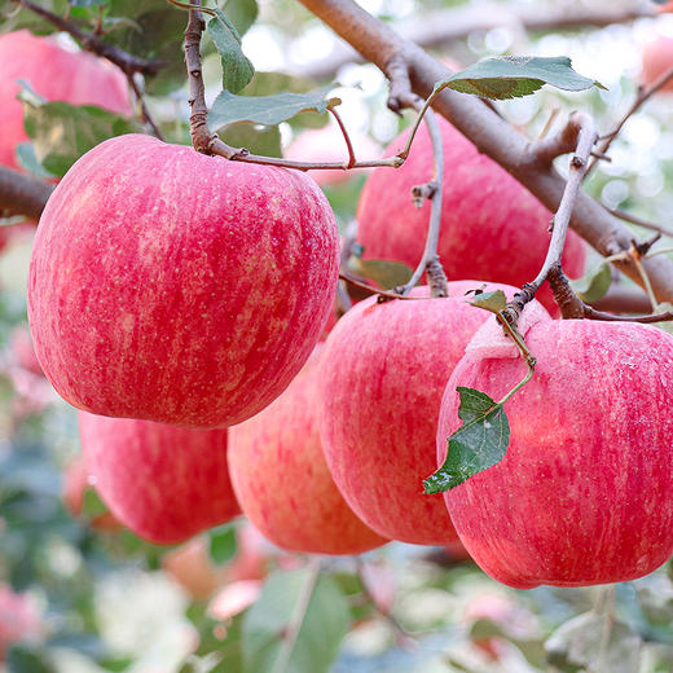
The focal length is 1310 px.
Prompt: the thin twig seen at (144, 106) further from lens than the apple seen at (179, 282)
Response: yes

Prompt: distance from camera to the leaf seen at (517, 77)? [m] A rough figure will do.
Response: Roughly 0.34 m from the viewpoint.

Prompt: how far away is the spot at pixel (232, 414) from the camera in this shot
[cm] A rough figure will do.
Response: Depth: 38 cm.

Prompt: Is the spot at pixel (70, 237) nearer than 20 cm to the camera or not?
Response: no

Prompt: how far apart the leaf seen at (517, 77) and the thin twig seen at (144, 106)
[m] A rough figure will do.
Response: Roughly 0.20 m.

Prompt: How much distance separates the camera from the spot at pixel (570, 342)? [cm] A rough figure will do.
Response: Depth: 35 cm.

